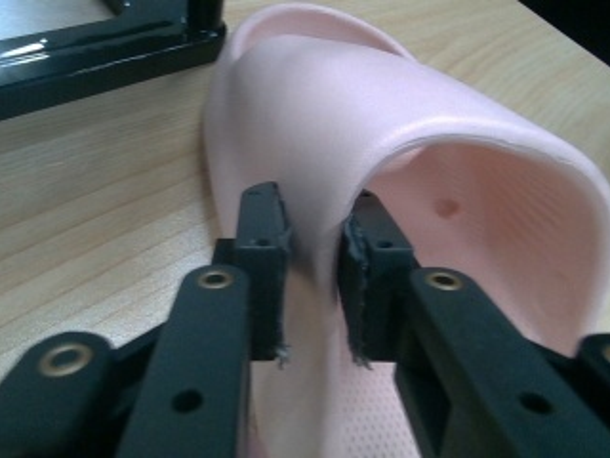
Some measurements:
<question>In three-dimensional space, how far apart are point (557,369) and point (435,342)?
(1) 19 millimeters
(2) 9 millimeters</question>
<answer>1</answer>
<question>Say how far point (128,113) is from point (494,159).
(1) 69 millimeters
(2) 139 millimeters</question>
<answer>2</answer>
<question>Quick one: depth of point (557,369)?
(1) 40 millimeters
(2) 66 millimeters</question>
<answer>2</answer>
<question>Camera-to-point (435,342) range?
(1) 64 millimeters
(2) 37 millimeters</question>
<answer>1</answer>
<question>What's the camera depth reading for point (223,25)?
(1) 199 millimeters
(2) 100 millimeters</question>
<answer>1</answer>
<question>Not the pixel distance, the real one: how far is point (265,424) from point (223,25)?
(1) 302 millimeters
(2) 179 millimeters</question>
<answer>2</answer>
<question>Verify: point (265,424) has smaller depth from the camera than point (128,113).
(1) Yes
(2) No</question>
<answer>1</answer>
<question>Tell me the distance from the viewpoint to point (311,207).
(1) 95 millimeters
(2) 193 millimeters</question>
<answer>1</answer>
